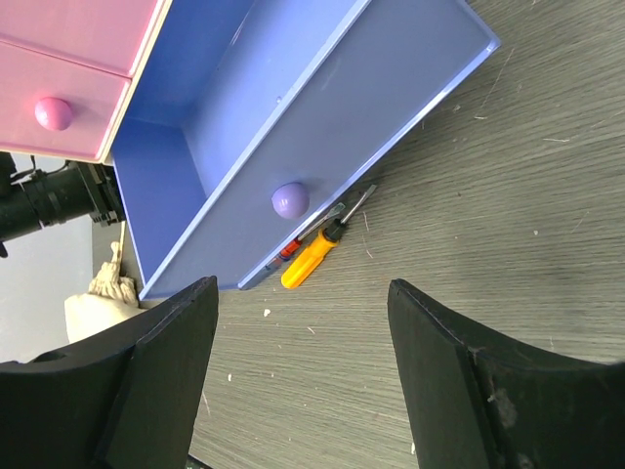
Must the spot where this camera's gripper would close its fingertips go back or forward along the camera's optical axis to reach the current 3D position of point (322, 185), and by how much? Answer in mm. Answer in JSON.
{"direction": "forward", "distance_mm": 58}

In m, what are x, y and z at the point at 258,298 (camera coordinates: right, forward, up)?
(-0.052, 0.405, -0.063)

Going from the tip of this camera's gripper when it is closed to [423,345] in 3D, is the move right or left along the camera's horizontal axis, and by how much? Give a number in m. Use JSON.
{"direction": "right", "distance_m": 0.033}

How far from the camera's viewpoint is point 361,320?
0.309 m

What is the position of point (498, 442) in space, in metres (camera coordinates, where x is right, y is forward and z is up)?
(0.034, 0.067, -0.036)

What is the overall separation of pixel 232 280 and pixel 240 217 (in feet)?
0.279

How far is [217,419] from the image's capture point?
458 millimetres

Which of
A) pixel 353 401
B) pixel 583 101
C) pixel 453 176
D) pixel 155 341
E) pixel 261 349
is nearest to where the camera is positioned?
pixel 155 341

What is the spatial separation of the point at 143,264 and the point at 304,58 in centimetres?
16.7

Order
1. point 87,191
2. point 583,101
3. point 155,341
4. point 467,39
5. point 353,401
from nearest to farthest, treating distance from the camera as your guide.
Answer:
point 155,341 < point 467,39 < point 583,101 < point 353,401 < point 87,191

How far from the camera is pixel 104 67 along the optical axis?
0.733 feet

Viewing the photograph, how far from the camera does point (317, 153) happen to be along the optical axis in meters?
0.179

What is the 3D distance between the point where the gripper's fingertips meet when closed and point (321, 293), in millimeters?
195

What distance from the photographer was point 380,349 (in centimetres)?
29.6

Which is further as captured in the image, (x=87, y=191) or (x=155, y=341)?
(x=87, y=191)

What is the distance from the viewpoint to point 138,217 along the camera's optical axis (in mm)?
266

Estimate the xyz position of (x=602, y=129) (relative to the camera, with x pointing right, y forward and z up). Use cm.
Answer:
(15.5, 20.0, 5.8)

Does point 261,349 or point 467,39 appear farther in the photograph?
point 261,349

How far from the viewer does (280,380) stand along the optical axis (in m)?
0.379

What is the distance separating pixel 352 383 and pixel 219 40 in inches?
11.38

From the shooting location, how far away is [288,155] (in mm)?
171

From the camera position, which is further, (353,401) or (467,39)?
(353,401)

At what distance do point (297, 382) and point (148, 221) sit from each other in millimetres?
202

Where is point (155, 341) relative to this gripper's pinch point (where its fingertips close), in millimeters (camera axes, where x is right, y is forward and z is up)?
(-33, -60, -6)

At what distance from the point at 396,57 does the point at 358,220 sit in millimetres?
178

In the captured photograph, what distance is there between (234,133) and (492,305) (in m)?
0.216

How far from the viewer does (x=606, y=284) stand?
0.197 meters
